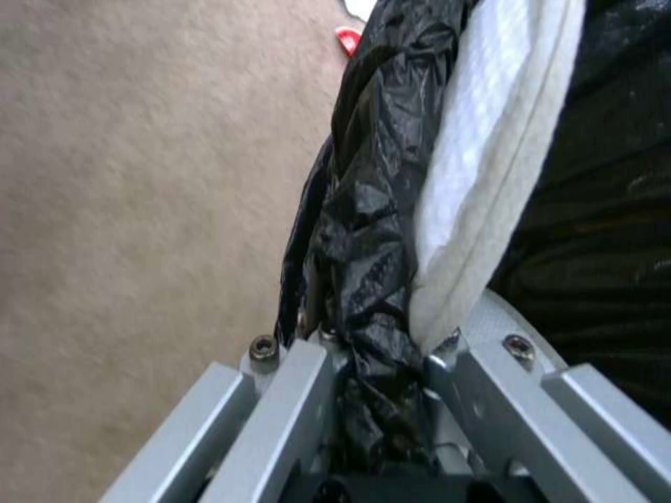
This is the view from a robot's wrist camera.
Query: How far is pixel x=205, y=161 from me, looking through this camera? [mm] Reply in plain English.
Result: The distance from the camera to pixel x=205, y=161 is 529 mm.
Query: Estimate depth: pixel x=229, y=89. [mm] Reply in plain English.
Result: The distance from the camera to pixel x=229, y=89 is 586 mm.
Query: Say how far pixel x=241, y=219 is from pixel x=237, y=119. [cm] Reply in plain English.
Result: The actual distance between pixel x=241, y=219 and pixel x=237, y=119 is close to 14 cm.
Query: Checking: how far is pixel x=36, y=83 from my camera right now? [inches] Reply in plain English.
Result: The distance between the lens and pixel x=36, y=83 is 18 in.
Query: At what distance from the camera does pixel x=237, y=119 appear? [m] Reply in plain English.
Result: The z-distance from the camera to pixel x=237, y=119 is 0.58 m.
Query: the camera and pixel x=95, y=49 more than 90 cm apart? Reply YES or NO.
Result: NO.
